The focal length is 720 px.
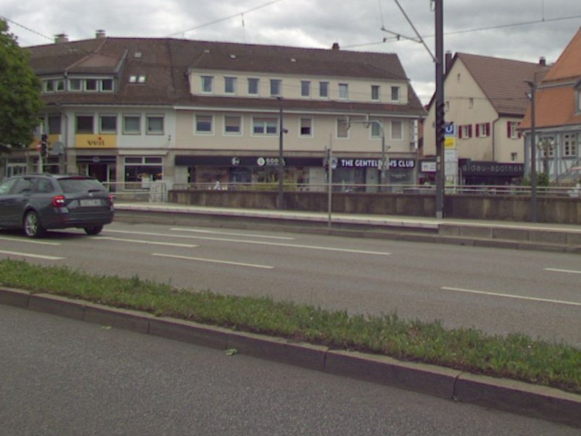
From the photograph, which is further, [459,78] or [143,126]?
[459,78]

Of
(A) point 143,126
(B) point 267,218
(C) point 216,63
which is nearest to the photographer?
(B) point 267,218

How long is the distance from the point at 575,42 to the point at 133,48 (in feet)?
109

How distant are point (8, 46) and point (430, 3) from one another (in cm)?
3385

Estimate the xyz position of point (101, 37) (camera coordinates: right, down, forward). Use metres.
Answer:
(-15.43, -14.35, 58.74)

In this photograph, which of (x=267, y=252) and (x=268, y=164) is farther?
(x=268, y=164)

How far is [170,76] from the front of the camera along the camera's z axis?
5468 centimetres

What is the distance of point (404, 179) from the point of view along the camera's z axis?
5742cm

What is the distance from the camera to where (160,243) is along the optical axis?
17.2m

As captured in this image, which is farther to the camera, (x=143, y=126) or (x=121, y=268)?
(x=143, y=126)

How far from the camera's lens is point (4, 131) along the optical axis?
44289 millimetres

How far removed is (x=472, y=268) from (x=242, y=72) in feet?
146

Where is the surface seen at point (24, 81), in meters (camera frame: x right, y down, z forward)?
(-16.51, -8.29, 45.24)

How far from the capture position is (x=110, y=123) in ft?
171

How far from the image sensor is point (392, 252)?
15481 millimetres

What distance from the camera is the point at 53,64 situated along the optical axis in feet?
190

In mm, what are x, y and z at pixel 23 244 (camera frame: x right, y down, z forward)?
(-6065, 551, 16889)

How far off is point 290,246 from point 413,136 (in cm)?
4210

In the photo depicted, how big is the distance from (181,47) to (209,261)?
153ft

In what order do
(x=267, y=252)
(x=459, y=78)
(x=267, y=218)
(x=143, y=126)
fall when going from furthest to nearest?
(x=459, y=78), (x=143, y=126), (x=267, y=218), (x=267, y=252)

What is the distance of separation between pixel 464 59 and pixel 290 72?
19.4 metres

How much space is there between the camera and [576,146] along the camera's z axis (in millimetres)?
40121

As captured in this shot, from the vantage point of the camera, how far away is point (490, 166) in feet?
206
